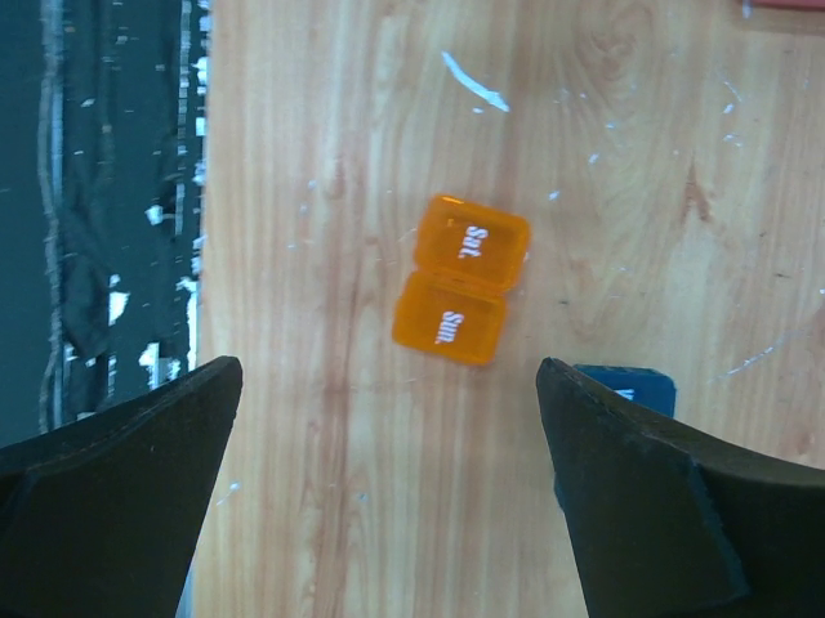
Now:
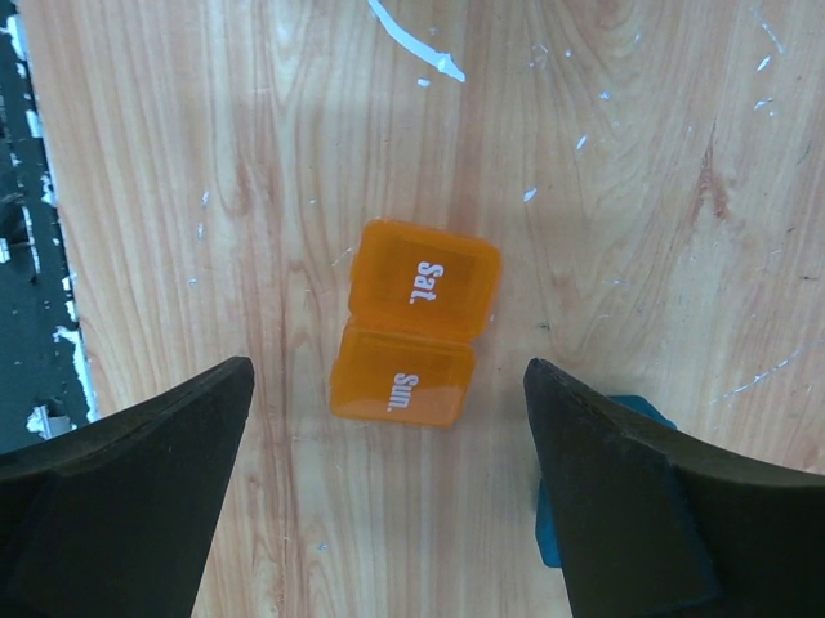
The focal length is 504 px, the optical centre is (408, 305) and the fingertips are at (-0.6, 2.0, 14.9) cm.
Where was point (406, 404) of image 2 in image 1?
[451, 339]
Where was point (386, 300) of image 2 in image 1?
[441, 254]
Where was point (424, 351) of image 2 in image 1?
[468, 296]
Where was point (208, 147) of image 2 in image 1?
[318, 147]
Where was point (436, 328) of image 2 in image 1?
[478, 279]
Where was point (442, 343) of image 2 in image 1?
[483, 291]
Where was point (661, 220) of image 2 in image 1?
[657, 221]
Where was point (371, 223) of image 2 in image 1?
[435, 196]
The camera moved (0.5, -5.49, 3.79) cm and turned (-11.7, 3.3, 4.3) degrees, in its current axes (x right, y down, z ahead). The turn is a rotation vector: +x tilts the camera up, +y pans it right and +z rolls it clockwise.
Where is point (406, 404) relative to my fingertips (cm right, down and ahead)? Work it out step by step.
Same point in image 1: (451, 339)
Lens distortion: small
Corrected for the turn = (451, 339) rotated by (11.7, -3.3, -4.3) degrees = (421, 233)
Parallax in y = 233 − 404 = -171 px
Pixels from centre = 233 − 305 = -72 px
Depth = (focal length × move down − pixels from centre × move ahead) ÷ parallax = (504 × (-5.49) − (-72) × 3.79) ÷ (-171) = (-2766.96 − (-272.88)) ÷ (-171) = -2494.08 ÷ (-171) = 14.6 cm
Right of the camera = (x − centre x) × depth ÷ focal length = (406 − 408) × 14.6 ÷ 504 = -0.1 cm
Down from the camera = (y − centre y) × depth ÷ focal length = (404 − 305) × 14.6 ÷ 504 = 2.9 cm
Offset = (right, down, depth) − fingertips = (-0.1, 2.9, 14.6) − (-0.6, 2.0, 14.9) = (0.5, 0.9, -0.3) cm
If I closed now, would that point be between the fingertips? yes
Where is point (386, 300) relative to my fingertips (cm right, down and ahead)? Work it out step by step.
Same point in image 1: (441, 254)
Lens distortion: small
Corrected for the turn = (441, 254) rotated by (11.7, -3.3, -4.3) degrees = (405, 145)
Parallax in y = 145 − 300 = -155 px
Pixels from centre = 145 − 305 = -160 px
Depth = (focal length × move down − pixels from centre × move ahead) ÷ parallax = (504 × (-5.49) − (-160) × 3.79) ÷ (-155) = (-2766.96 − (-606.4)) ÷ (-155) = -2160.56 ÷ (-155) = 13.9 cm
Right of the camera = (x − centre x) × depth ÷ focal length = (386 − 408) × 13.9 ÷ 504 = -0.6 cm
Down from the camera = (y − centre y) × depth ÷ focal length = (300 − 305) × 13.9 ÷ 504 = -0.1 cm
Offset = (right, down, depth) − fingertips = (-0.6, -0.1, 13.9) − (-0.6, 2.0, 14.9) = (0.0, -2.1, -1.0) cm
If I closed now, would that point be between the fingertips? no
